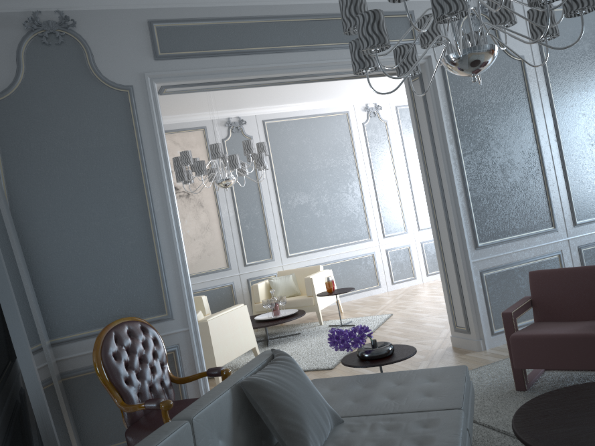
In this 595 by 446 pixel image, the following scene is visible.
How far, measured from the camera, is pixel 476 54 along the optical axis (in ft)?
7.70

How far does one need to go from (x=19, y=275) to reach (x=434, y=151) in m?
3.00

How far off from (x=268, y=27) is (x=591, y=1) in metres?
2.22

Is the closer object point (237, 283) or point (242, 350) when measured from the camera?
point (242, 350)

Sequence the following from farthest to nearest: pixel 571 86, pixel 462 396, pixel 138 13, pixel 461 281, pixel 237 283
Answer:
pixel 237 283 > pixel 571 86 > pixel 461 281 > pixel 138 13 > pixel 462 396

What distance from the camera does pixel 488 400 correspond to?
3.34m

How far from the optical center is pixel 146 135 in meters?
3.61

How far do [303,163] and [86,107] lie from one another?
15.3 feet

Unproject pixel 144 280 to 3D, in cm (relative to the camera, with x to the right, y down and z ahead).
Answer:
(-91, 34, 355)

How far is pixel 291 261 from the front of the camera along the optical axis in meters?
7.80

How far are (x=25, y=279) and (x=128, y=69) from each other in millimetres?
1395

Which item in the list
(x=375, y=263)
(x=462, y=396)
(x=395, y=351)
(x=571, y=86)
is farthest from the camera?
(x=375, y=263)

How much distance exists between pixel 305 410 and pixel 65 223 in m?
1.99

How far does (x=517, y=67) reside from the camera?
4728 mm

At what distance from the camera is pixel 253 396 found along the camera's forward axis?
204 cm

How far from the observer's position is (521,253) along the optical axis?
4.61 metres

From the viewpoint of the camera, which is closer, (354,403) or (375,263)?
(354,403)

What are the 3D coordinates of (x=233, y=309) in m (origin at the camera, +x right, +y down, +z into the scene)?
(-0.55, 0.74, 5.11)

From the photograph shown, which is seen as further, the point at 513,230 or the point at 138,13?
the point at 513,230

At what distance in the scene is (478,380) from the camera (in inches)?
147

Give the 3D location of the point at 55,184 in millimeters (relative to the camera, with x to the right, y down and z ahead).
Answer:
(-1387, -219, 3404)

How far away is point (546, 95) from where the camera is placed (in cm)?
482

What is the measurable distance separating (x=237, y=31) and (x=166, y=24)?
1.51 feet
